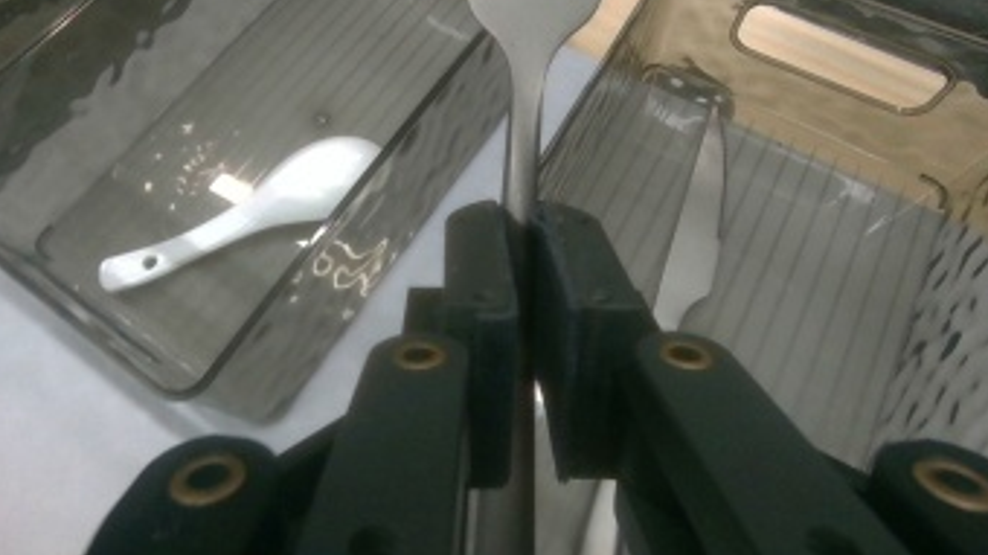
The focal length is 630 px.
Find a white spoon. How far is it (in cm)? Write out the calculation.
Location: (300, 190)
Edge pixels: (127, 289), (377, 147)
Span in the image = √((377 - 127)² + (289 - 147)²) = 288 px
Physical span ≈ 12.5 cm
Distance from the camera = focal length × physical span / span in the image = 630 × 12.5 / 288 = 27.3 cm
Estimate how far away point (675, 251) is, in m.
0.273
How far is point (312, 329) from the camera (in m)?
0.233
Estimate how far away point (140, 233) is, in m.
0.291
